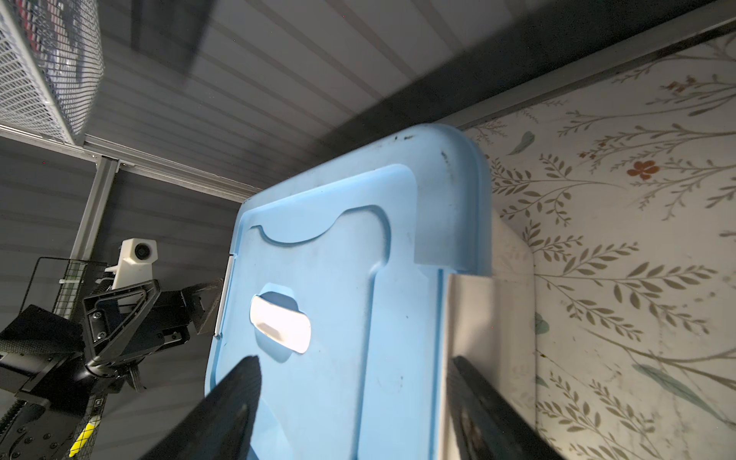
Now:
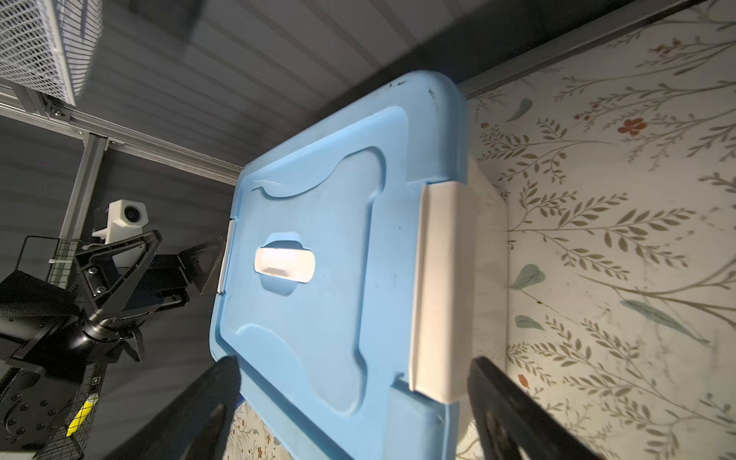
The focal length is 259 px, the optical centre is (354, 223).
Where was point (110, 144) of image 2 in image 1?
[122, 166]
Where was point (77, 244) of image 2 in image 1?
[87, 264]
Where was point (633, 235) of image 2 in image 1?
[645, 291]
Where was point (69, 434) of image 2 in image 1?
[71, 455]
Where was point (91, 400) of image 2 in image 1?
[93, 423]
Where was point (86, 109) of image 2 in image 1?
[99, 134]
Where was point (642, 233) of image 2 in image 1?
[656, 289]
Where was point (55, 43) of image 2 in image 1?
[45, 96]
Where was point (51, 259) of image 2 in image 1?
[61, 279]
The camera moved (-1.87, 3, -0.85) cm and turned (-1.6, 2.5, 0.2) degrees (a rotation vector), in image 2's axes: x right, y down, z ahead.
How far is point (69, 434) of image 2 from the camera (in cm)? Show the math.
Match in image 1: (71, 455)
Lens distortion: small, but non-square pixels can throw off triangulation
Depth by eye ≈ 48.4 cm
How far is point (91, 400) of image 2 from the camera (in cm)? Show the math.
Match in image 1: (93, 423)
Lens distortion: small, but non-square pixels can throw off triangulation
Depth by eye ≈ 48.0 cm
